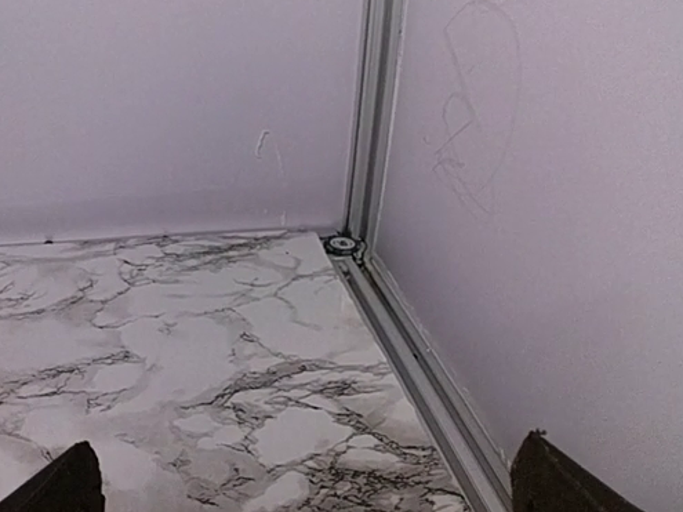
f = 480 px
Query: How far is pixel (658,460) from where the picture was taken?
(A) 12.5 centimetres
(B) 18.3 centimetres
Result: B
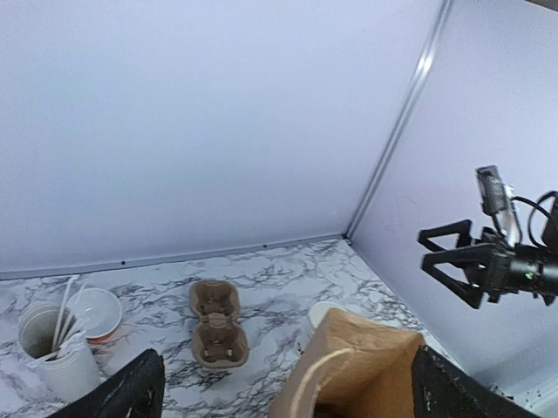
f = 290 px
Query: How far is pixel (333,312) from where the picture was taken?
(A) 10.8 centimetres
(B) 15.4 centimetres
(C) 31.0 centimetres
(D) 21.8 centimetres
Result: C
